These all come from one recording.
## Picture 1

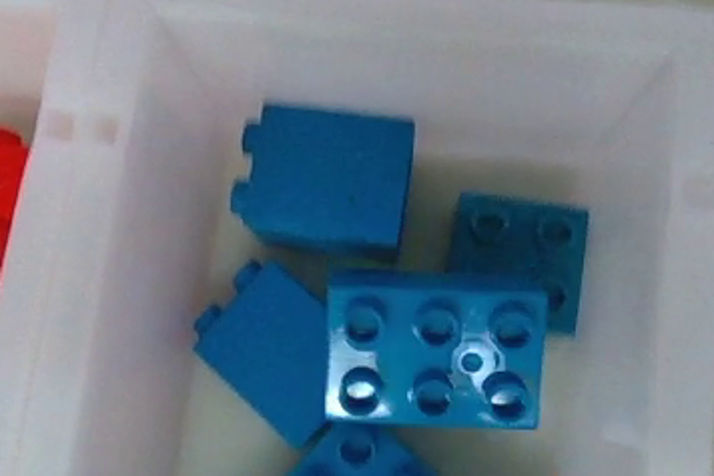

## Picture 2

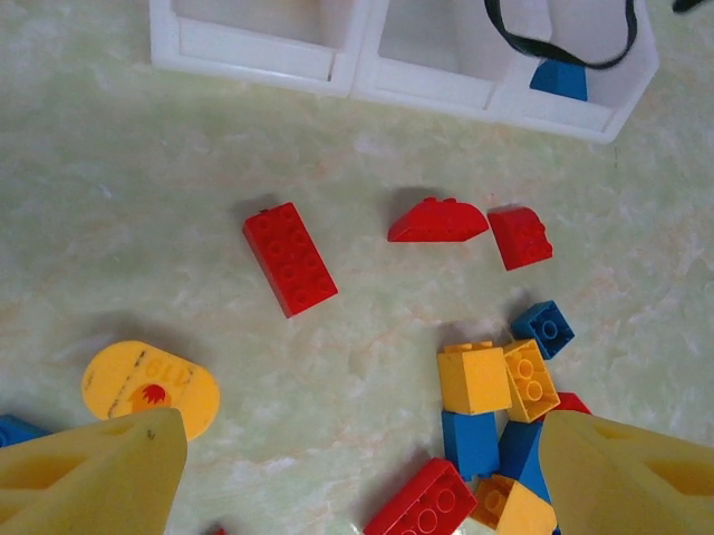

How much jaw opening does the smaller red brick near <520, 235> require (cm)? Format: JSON {"value_cm": 3.8}
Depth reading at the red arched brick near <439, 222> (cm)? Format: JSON {"value_cm": 29.0}
